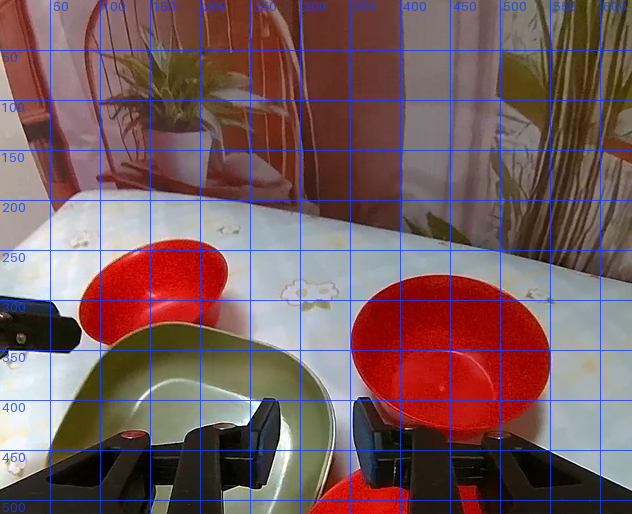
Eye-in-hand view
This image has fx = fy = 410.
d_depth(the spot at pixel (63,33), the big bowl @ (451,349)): 267 mm
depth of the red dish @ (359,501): 162 mm
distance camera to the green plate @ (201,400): 240 mm
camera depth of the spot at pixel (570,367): 252 mm
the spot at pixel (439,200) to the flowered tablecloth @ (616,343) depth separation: 186 mm
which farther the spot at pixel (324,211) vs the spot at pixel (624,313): The spot at pixel (324,211)
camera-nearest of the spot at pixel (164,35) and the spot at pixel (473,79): The spot at pixel (473,79)
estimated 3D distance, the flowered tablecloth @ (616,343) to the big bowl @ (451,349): 147 mm
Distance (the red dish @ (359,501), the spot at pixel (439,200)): 356 mm
